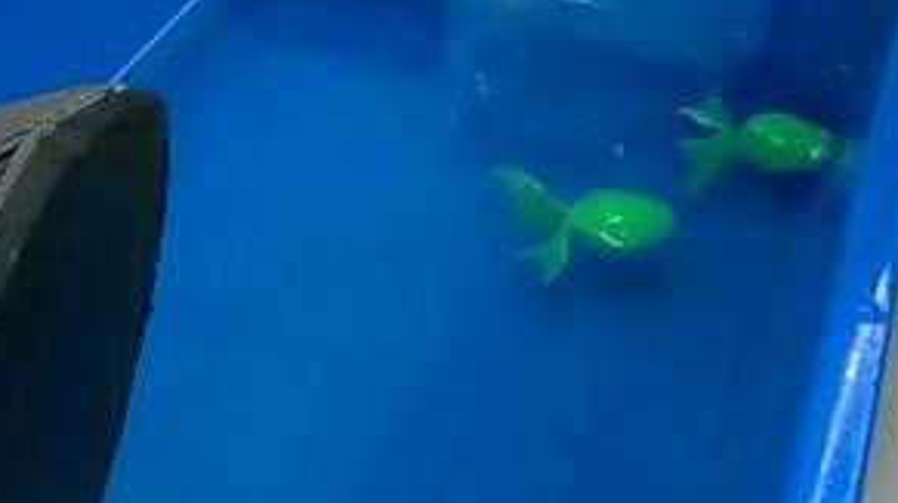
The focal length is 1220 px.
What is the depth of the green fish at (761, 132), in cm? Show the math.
Physical span ≈ 3.1 cm
Opposite edges: (683, 148), (807, 123)
Span in pixels = √((807 − 683)² + (148 − 123)²) = 126 px
Depth = focal length × physical span ÷ span in pixels = 1220 × 3.1 ÷ 126 = 30.0 cm
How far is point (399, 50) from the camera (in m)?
0.318
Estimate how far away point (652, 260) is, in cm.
26.7
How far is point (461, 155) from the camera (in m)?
0.288
